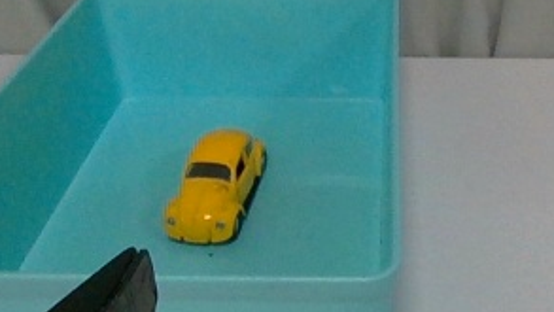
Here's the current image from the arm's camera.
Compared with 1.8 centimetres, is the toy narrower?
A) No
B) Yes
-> A
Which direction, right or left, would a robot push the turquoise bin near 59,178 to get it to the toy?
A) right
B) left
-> A
